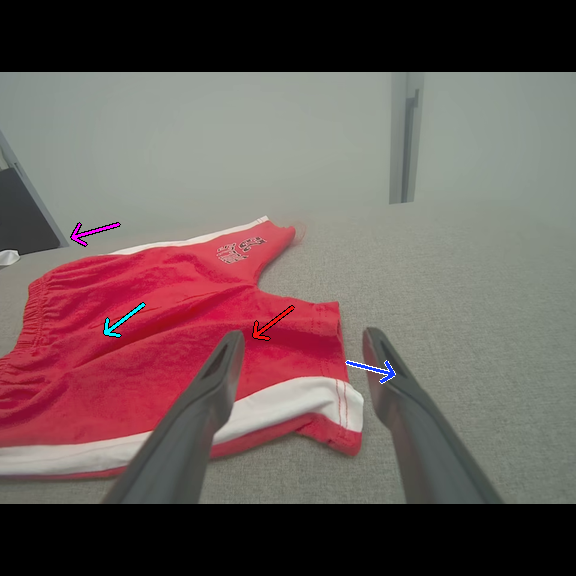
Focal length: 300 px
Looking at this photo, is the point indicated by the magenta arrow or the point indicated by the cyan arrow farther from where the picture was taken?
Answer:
The point indicated by the magenta arrow
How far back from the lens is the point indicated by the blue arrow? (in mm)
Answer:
Approx. 82 millimeters
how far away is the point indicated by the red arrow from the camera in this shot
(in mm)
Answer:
Approx. 221 millimeters
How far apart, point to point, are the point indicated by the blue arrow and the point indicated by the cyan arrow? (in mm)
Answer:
Approx. 245 millimeters
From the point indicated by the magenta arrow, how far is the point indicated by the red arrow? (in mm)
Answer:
Approx. 947 millimeters
